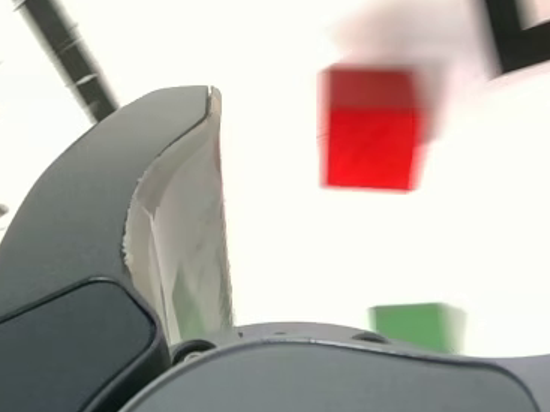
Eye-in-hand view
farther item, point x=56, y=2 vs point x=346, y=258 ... Point x=346, y=258.
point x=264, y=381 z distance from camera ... 6.0 centimeters.
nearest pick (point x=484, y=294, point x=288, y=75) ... Point x=288, y=75.
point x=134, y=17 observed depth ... 25.8 centimeters.
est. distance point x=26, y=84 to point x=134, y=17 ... 7.2 centimeters.
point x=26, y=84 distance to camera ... 28.3 centimeters.
